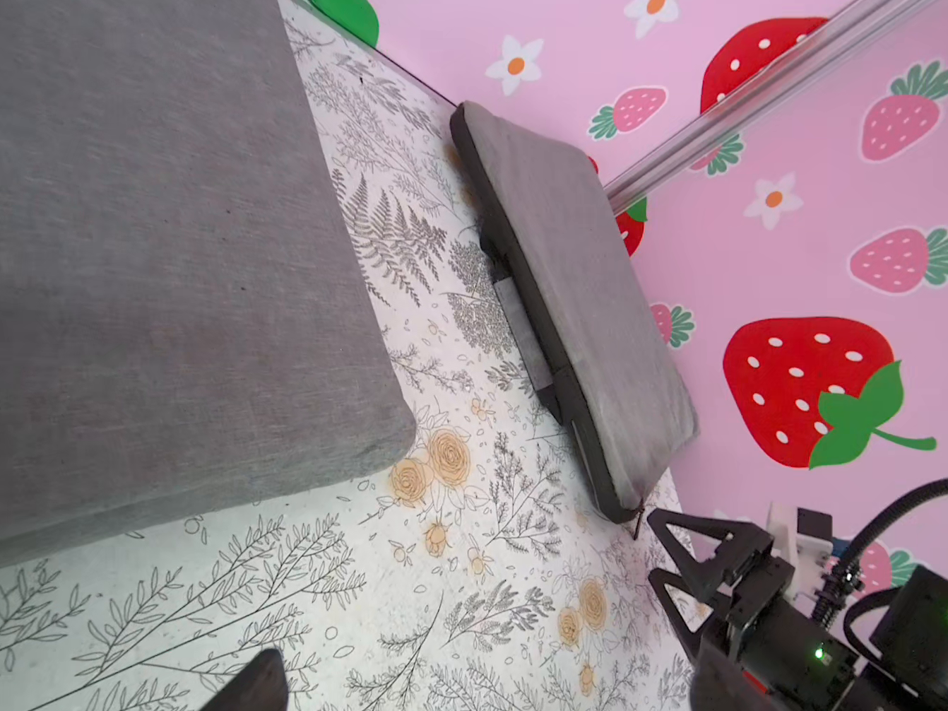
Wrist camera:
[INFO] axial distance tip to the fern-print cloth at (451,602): 5.6 in
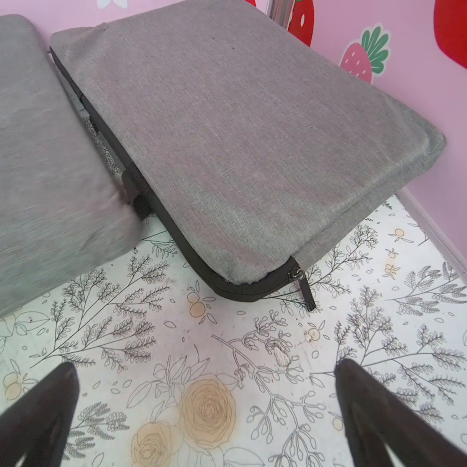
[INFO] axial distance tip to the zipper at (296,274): 4.5 in
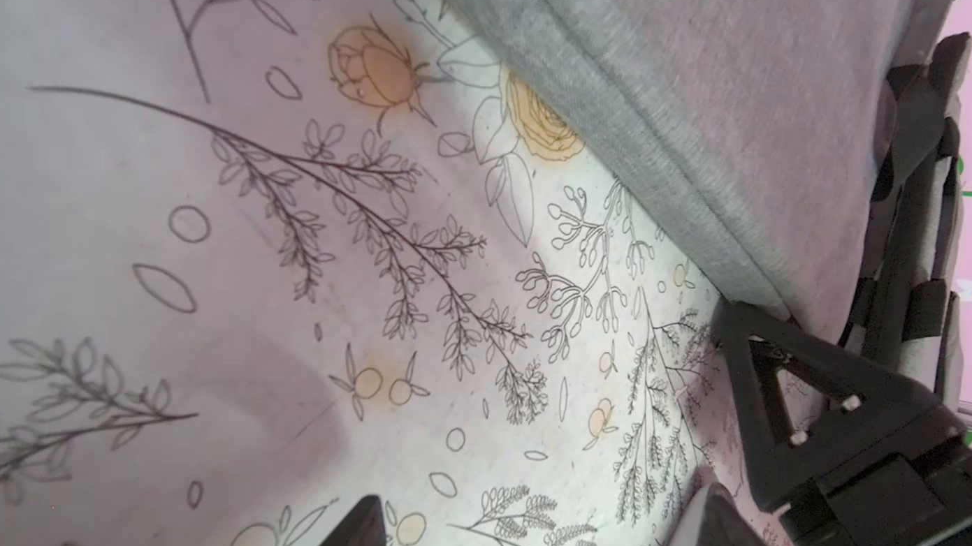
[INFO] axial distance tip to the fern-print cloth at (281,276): 0.8 in
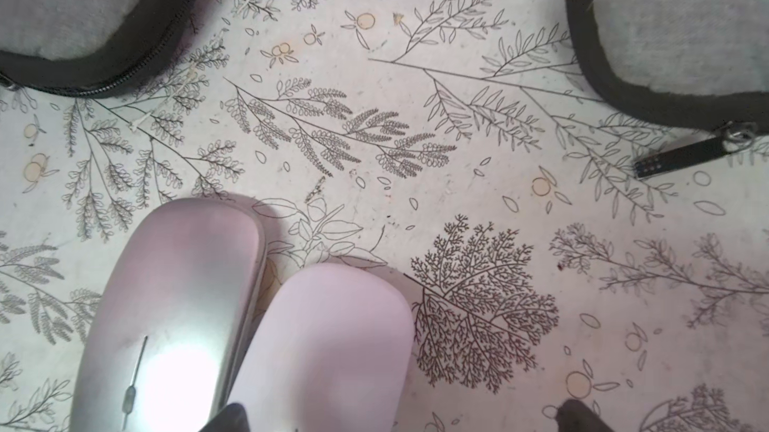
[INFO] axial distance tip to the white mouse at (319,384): 0.9 in
